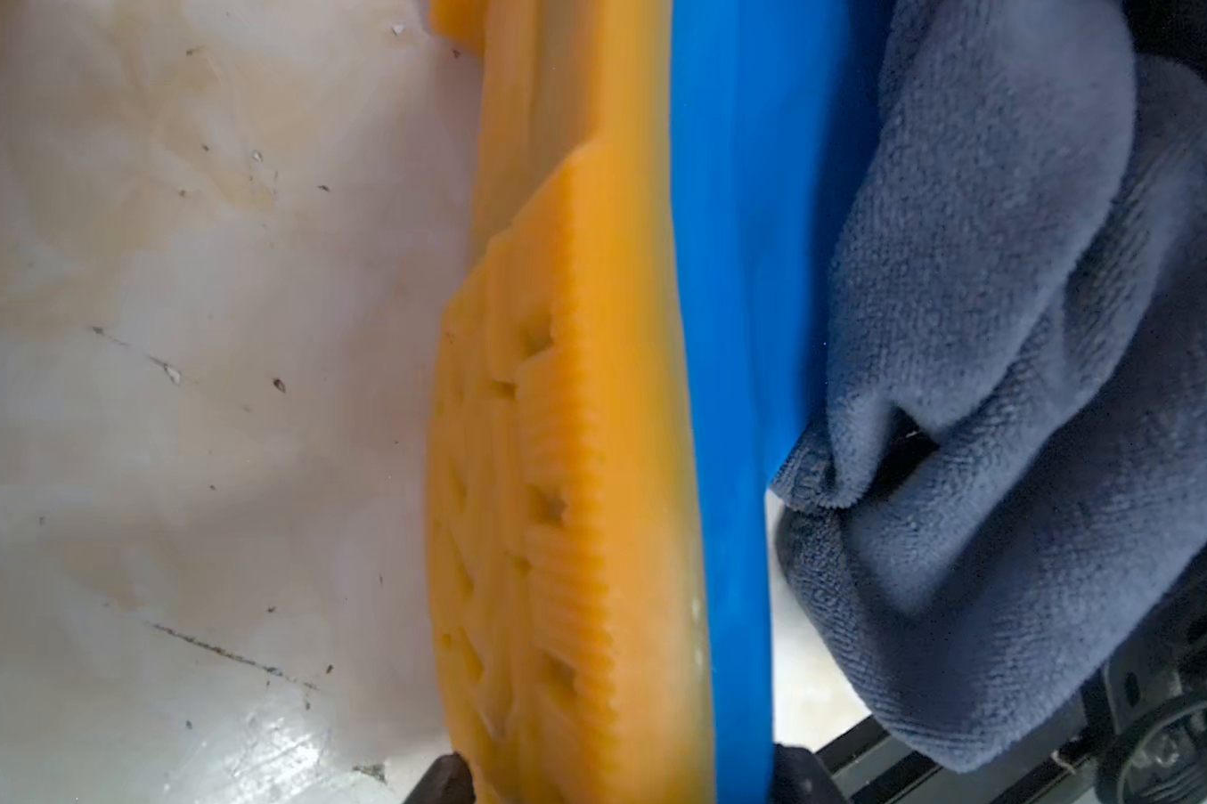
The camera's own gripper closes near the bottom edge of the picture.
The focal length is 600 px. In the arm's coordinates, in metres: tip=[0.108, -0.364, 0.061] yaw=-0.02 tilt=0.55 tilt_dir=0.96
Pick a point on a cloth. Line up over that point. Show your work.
Cloth: at (1119, 289)
Where the gripper would land: (610, 797)
Error right in the image ≈ 0.082 m
Error up in the image ≈ 0.077 m
Image right, in the arm's axes = (cos(yaw), sin(yaw)) = (cos(-0.02), sin(-0.02)) = (1.000, -0.020)
Image up, in the arm's axes = (-sin(yaw), cos(yaw)) = (0.020, 1.000)
Move = error right × image right + error up × image up = 0.082 × (1.000, -0.020) + 0.077 × (0.020, 1.000) = (0.084, 0.075) m
New position = tip + move = (0.108, -0.364) + (0.084, 0.075) = (0.192, -0.289) m
Length of the move = √(0.084² + 0.075²) = 0.113 m
Lined up to begin with (within 0.02 m)? 0.113 ≥ 0.02, so no
